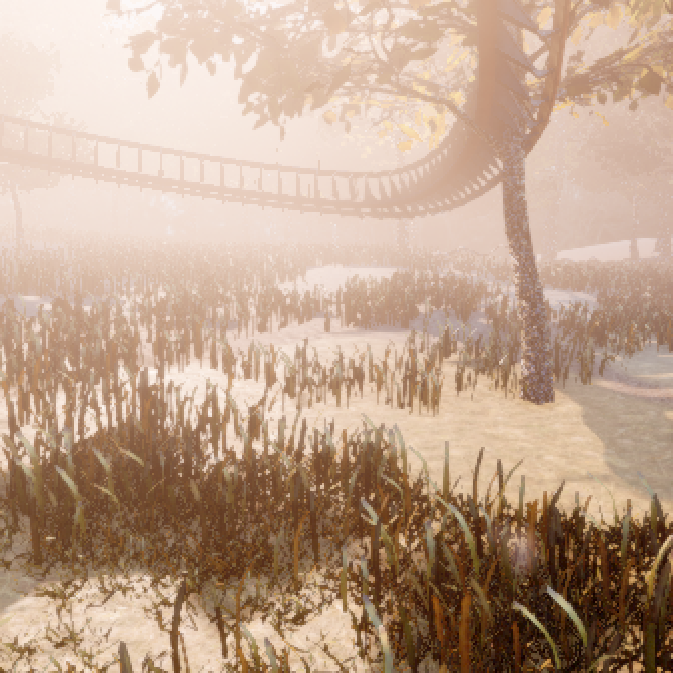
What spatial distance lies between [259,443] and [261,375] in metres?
4.76

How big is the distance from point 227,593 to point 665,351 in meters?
20.0

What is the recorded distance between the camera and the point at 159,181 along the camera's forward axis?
3197 cm

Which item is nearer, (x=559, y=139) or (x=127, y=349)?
(x=127, y=349)

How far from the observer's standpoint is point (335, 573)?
7.73m

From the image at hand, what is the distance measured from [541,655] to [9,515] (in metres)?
7.41

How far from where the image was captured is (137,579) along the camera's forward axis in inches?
318

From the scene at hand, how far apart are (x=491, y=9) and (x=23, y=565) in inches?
445

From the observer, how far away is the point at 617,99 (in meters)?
18.6

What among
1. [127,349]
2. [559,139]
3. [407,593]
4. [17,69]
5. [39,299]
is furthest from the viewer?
[559,139]

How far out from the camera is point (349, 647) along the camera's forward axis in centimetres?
649

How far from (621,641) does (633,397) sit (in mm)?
11240

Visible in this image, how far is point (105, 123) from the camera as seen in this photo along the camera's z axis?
233 feet

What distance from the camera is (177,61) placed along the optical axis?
14.9 m

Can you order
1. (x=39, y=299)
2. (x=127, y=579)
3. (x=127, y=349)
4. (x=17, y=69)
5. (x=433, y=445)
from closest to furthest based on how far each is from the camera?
1. (x=127, y=579)
2. (x=433, y=445)
3. (x=127, y=349)
4. (x=39, y=299)
5. (x=17, y=69)

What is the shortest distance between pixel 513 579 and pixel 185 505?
483 centimetres

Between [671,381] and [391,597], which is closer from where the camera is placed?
[391,597]

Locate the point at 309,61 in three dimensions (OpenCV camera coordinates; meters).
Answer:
(-0.42, -5.59, 14.04)

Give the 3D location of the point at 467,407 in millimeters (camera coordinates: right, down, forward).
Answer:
(3130, 1716, 14623)

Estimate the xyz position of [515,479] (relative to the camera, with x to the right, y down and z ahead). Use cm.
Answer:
(312, 250, 1054)

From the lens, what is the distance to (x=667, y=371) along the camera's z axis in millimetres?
18624

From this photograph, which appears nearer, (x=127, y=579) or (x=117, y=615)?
(x=117, y=615)

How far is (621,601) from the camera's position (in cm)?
580
